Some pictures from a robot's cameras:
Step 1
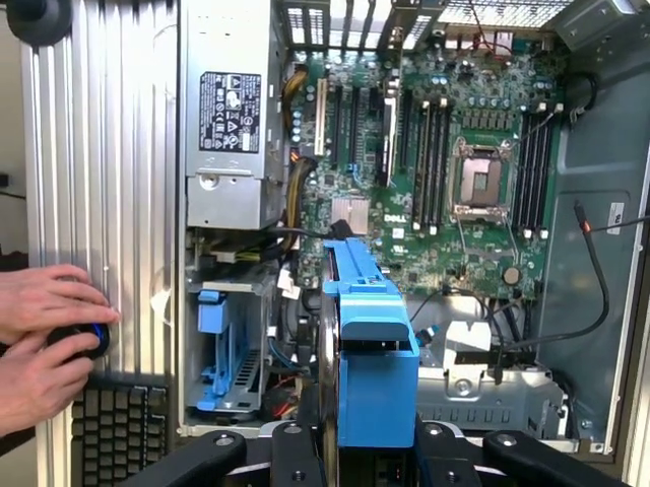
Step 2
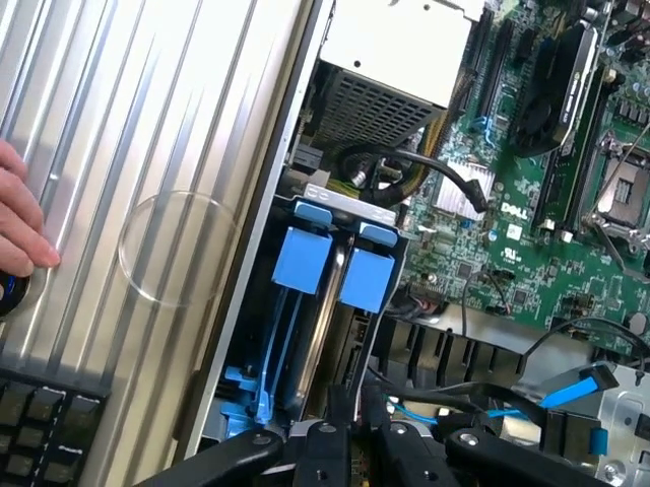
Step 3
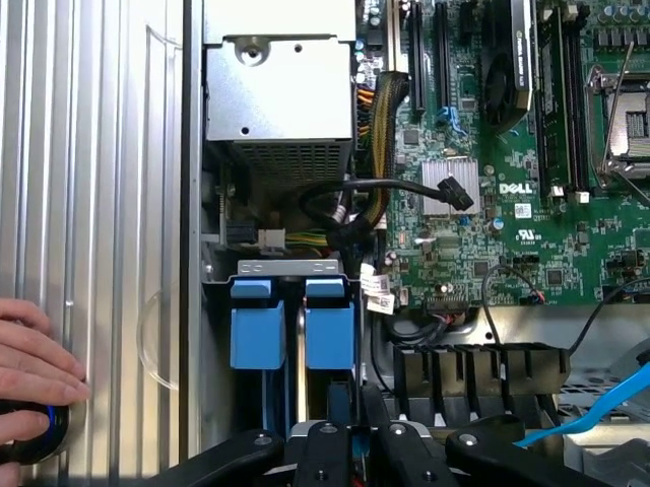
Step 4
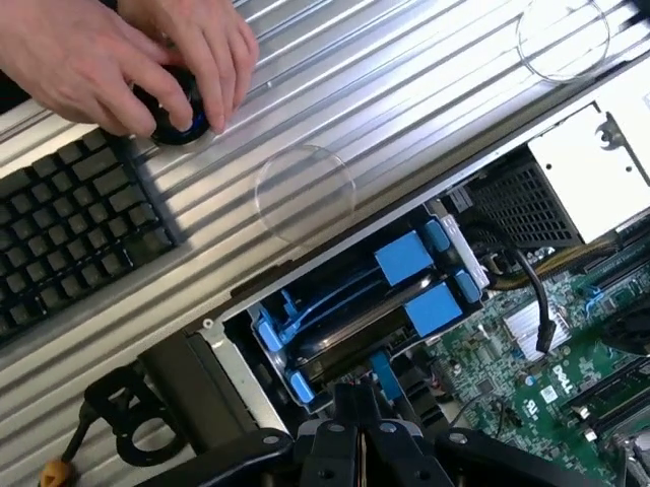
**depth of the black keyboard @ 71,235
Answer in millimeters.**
337 millimeters

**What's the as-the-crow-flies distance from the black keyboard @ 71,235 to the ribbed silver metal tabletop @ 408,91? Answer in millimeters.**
329 millimeters

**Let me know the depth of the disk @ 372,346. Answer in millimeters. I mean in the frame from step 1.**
94 millimeters

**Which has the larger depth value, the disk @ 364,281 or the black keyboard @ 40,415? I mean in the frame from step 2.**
the black keyboard

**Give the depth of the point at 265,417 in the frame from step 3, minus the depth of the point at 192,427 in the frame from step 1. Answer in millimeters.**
-171 millimeters

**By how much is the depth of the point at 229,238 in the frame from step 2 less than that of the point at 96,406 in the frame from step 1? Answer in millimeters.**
180 millimeters

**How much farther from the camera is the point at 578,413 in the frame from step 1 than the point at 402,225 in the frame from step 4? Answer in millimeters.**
191 millimeters

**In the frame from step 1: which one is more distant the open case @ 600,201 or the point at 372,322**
the open case @ 600,201

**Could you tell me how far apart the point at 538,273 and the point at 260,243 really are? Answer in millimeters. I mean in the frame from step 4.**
231 millimeters

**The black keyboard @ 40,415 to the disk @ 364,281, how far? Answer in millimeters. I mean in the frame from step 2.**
255 millimeters

